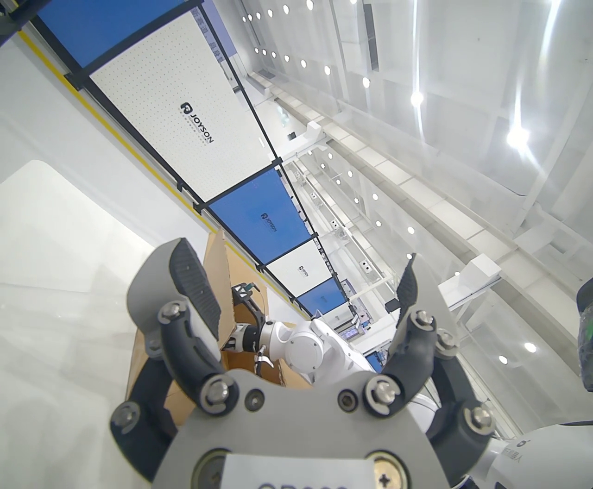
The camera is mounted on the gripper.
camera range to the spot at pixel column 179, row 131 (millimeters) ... 2056
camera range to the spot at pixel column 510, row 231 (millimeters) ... 6849
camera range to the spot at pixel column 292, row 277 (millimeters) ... 4328
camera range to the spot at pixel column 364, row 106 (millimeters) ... 9610
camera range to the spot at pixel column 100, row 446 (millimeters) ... 276
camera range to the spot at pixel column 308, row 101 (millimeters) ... 11364
